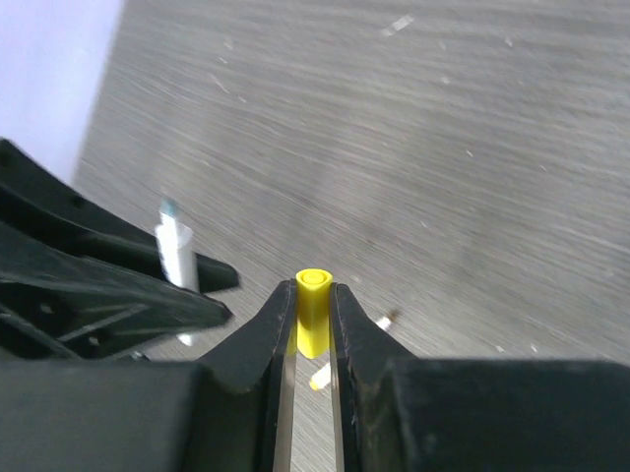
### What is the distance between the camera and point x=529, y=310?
238mm

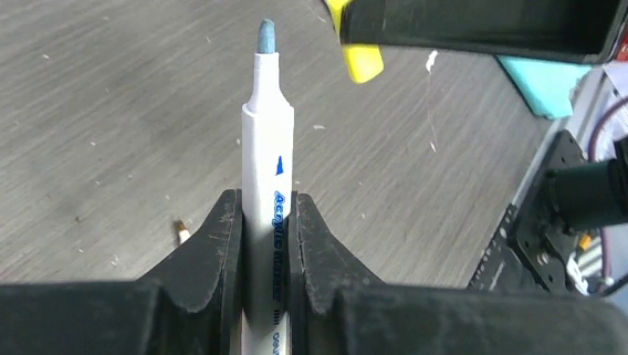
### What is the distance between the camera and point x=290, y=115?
108mm

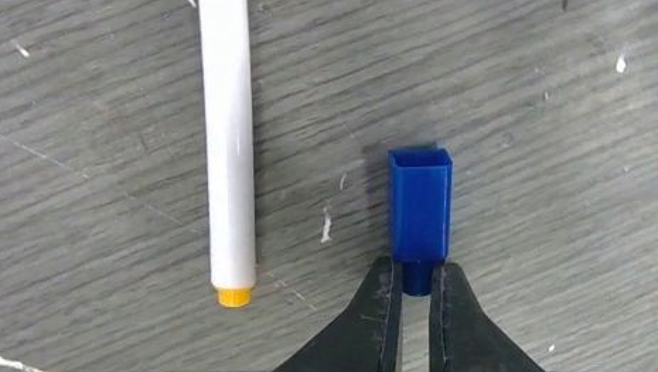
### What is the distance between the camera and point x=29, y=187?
142mm

